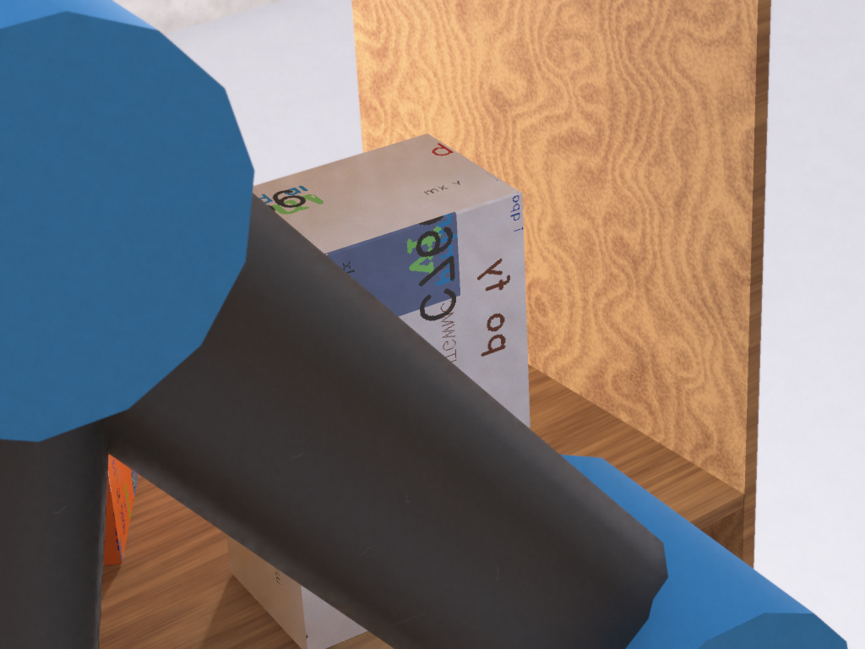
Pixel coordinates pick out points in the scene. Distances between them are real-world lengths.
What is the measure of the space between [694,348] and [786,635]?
0.272 metres

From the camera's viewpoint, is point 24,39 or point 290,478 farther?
point 290,478

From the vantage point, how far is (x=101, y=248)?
389 mm

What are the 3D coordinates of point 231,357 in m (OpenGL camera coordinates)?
(-0.041, -0.007, -0.429)

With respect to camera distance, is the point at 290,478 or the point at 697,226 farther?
the point at 697,226

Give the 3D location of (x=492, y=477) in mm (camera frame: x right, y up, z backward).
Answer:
(14, -36, -485)

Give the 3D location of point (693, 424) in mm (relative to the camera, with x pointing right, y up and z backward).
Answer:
(101, -39, -812)

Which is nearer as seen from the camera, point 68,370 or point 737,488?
point 68,370

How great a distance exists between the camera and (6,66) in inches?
14.31

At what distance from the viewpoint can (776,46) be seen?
4.337m

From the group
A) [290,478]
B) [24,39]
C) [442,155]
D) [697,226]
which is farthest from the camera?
[697,226]

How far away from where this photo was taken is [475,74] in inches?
33.56

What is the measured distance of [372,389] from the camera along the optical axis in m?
0.456

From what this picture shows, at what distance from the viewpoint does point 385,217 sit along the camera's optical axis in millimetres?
682

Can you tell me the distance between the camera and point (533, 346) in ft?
2.906

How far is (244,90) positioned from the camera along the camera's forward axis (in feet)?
14.026

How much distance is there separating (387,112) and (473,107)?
6.7 cm

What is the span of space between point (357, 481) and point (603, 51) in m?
0.357

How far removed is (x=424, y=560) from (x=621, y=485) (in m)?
0.119

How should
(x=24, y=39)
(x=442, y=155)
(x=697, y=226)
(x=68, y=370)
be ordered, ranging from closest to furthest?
(x=24, y=39), (x=68, y=370), (x=442, y=155), (x=697, y=226)

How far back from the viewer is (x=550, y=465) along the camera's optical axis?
51.0 centimetres

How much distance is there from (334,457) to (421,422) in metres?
0.025

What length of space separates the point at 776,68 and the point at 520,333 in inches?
142.44
